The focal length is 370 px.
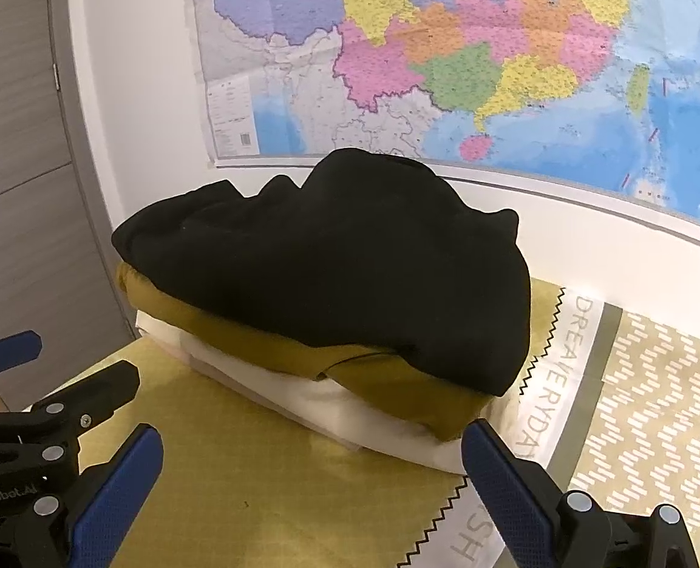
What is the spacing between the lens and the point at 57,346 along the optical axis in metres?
1.11

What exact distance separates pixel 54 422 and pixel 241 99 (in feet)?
1.91

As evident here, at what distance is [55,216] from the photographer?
1003mm

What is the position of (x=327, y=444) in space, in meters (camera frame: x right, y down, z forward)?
(-0.015, 0.118, 0.257)

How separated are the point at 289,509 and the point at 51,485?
17.9cm

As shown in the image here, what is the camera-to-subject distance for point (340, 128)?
17.69 inches

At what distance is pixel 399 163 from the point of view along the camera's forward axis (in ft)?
1.06

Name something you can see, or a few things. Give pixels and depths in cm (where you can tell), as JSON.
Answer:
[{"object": "black garment", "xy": [340, 270], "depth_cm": 20.7}, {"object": "patterned cover", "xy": [674, 415]}]

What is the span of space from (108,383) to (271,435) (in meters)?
0.18

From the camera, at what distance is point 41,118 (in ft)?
2.75

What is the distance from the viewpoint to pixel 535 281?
0.36 metres

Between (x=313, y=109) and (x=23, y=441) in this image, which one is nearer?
(x=23, y=441)

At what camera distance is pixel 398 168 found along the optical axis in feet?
1.03

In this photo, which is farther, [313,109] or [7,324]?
[7,324]

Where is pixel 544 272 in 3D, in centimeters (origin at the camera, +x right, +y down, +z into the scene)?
(20.2, -1.6, 34.9)

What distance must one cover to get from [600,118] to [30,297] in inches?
61.30

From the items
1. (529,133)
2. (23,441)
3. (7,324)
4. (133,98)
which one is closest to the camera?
(23,441)

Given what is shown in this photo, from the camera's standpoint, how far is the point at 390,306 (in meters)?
0.19
